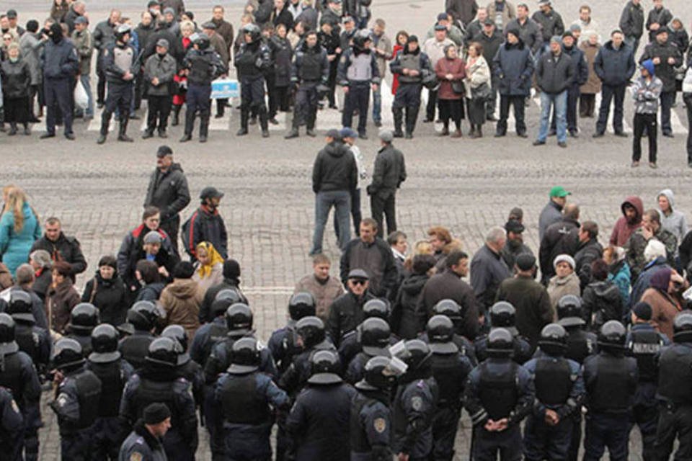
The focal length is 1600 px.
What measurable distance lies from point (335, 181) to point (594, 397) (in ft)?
24.4

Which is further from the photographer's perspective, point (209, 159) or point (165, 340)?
point (209, 159)

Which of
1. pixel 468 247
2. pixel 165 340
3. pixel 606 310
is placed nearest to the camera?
pixel 165 340

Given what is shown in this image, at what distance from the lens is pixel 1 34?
26.9 m

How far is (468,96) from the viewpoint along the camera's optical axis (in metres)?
26.8

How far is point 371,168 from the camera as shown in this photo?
81.3 ft

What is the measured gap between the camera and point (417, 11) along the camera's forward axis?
36.2 metres

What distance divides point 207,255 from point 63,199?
700 centimetres

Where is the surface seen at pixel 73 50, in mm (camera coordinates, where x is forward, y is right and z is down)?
(26094, -4436, -2944)

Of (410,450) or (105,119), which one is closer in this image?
(410,450)

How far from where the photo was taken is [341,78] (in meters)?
26.2

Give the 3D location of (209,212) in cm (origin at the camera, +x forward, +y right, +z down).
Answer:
(1808, -154, -20)

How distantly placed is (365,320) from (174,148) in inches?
483

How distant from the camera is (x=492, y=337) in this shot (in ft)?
44.4

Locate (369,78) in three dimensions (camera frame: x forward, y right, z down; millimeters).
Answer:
(26297, 385, -2505)

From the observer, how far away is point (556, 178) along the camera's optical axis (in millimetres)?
24281

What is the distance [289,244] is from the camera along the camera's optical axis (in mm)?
21188

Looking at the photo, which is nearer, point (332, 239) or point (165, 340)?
point (165, 340)

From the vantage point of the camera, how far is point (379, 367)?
41.1ft

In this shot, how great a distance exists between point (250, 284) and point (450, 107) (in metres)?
8.26

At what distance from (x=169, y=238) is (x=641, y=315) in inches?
257

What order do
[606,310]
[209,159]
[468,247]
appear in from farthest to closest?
[209,159]
[468,247]
[606,310]

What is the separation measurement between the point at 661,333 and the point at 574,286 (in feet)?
4.07
